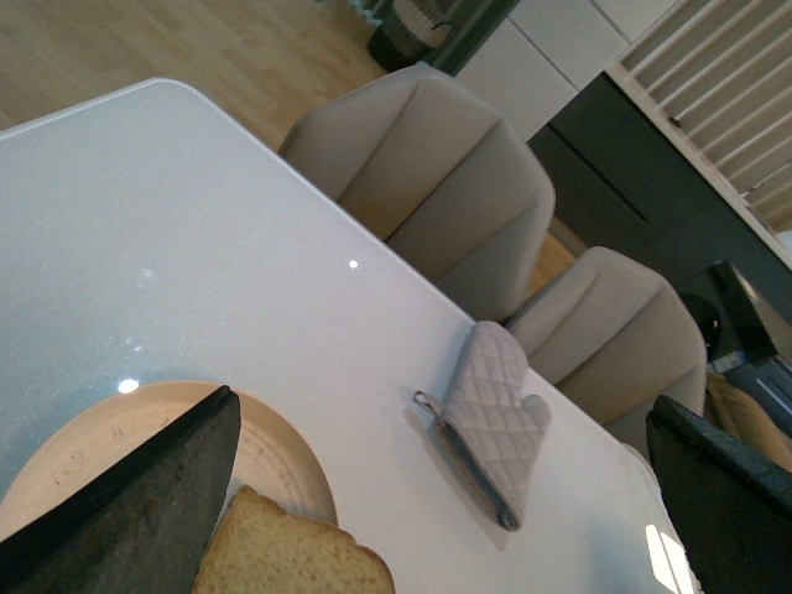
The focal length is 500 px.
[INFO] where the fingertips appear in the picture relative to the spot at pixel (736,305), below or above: Below
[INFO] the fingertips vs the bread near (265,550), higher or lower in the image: Higher
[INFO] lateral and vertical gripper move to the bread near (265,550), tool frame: Left 0.10 meters, then down 0.26 meters
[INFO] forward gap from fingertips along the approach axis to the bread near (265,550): 0.14 meters
